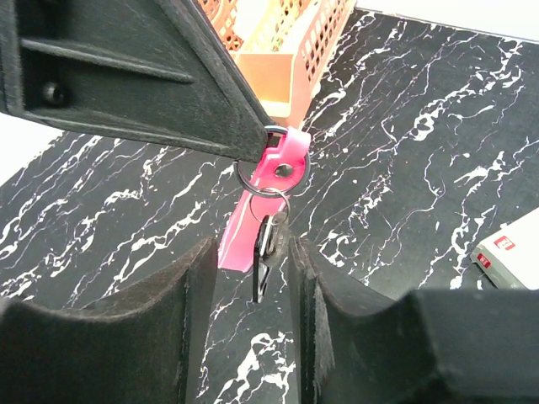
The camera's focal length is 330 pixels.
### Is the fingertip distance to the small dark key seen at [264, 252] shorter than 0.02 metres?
Yes

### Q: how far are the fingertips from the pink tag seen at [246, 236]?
0.006 metres

